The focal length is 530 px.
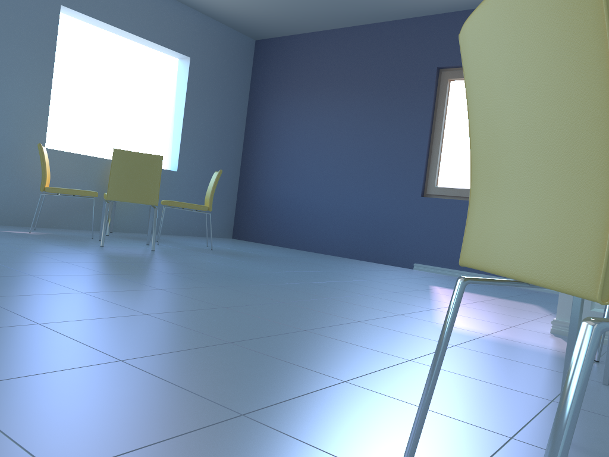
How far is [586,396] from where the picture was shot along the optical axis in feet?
4.55

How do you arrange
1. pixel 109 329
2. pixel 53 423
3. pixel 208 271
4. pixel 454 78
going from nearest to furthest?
pixel 53 423, pixel 109 329, pixel 208 271, pixel 454 78

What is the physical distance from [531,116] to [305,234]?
5.34 meters

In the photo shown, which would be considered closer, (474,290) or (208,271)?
(208,271)

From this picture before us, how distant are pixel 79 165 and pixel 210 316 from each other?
371cm

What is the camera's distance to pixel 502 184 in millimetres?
696

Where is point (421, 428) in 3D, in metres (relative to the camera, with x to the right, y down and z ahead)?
(0.19, 0.32, 0.85)

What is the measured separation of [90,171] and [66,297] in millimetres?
3513

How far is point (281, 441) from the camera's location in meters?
0.89

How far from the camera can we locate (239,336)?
62.3 inches

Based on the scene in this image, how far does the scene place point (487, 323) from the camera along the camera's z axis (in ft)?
7.87

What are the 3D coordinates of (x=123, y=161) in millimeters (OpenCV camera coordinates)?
(-1284, -474, 3739)

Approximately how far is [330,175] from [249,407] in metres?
4.88

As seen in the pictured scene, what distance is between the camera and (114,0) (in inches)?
199

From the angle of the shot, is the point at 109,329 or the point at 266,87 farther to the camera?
the point at 266,87

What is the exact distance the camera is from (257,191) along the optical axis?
21.1ft

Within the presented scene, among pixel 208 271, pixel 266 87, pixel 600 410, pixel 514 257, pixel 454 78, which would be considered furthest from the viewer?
pixel 266 87

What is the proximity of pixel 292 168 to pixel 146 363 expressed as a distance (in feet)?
16.5

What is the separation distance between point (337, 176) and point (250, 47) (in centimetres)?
213

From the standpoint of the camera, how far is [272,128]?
6344mm

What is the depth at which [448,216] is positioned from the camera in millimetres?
4962

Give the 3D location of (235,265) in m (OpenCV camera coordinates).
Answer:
(-0.47, 0.25, 3.58)

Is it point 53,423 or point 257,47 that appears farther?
point 257,47
